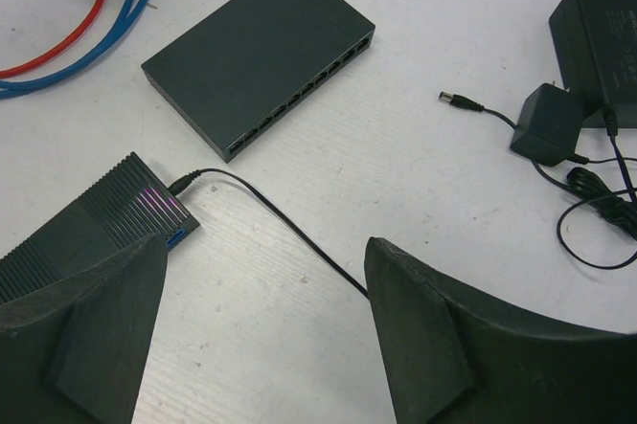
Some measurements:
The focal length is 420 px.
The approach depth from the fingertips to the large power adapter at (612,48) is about 0.192 meters.
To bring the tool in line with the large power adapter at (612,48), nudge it right.
